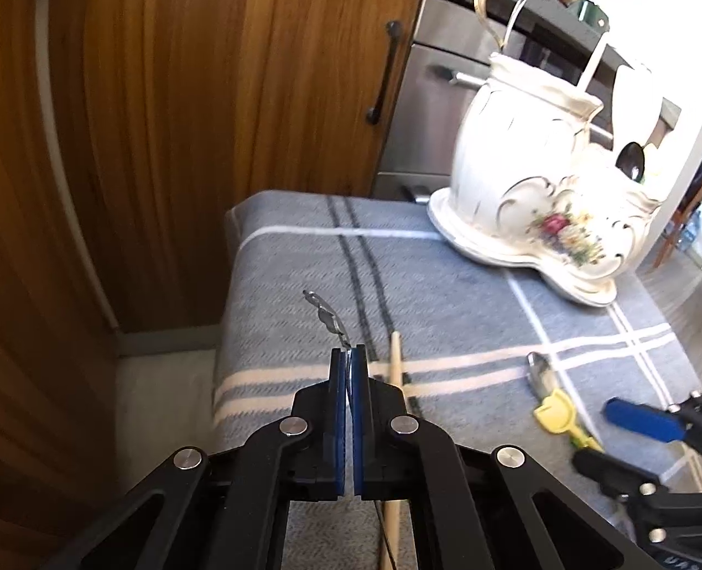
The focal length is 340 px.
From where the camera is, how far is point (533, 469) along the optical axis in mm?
60

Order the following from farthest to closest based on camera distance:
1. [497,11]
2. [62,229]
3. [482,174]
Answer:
[497,11] > [62,229] > [482,174]

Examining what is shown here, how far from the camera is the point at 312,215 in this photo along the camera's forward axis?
25.6cm

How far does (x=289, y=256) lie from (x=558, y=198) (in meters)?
0.18

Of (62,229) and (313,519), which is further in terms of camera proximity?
(62,229)

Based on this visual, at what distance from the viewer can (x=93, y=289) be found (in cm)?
45.0

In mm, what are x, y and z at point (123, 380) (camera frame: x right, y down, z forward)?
(-472, 203, 575)

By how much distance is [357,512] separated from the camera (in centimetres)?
11.8

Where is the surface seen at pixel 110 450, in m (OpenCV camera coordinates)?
(-0.397, 0.278, 0.412)

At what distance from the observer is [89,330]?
42.2 cm

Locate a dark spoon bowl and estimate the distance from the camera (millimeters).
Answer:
[632, 161], 183 millimeters

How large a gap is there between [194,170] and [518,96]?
0.39m

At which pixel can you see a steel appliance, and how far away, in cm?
(427,92), 42.7 cm

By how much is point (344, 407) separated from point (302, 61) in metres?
0.40

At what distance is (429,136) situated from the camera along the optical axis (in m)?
0.49

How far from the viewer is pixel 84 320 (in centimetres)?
40.5

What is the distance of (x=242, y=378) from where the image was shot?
155mm

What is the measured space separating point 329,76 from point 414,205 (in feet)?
0.73

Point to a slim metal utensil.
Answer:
[324,317]

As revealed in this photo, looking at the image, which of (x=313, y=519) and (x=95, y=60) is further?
(x=95, y=60)
